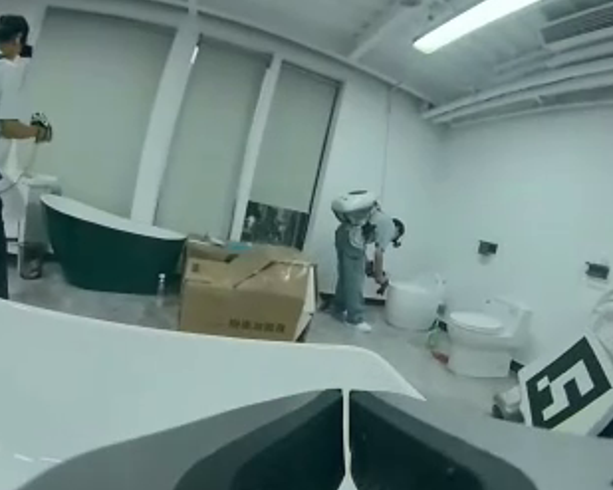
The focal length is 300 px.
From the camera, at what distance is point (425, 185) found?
3730mm

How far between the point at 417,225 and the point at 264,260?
260.9cm

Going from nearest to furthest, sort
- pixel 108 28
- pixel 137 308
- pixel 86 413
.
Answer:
pixel 86 413 < pixel 137 308 < pixel 108 28

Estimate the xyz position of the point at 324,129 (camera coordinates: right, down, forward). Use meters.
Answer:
(0.192, -1.360, 3.399)

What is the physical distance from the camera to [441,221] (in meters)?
3.592

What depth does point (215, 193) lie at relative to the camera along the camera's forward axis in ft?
10.438

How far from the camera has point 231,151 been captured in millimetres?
3161

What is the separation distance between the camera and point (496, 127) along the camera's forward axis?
9.535 feet

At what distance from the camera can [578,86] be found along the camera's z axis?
174.2 cm

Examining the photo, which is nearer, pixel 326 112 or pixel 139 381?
pixel 139 381

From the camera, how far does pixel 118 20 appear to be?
8.284 ft

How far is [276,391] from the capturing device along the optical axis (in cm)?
82.4

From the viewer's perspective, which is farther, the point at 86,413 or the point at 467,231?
the point at 467,231

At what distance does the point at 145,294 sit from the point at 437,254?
3.254m

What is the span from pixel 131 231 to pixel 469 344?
292.8 centimetres

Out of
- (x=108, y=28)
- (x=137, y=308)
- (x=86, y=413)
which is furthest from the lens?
(x=108, y=28)

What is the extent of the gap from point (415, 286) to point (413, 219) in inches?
42.38

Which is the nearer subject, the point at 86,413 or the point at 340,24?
the point at 86,413

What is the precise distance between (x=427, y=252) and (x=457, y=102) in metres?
1.927

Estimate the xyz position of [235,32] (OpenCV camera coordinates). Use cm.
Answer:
(-81.9, -227.5, 283.5)

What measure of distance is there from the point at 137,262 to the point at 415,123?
11.547 ft

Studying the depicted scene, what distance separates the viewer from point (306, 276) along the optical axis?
184.2 cm

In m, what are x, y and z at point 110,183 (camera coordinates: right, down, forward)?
(-2.026, -0.623, 2.826)
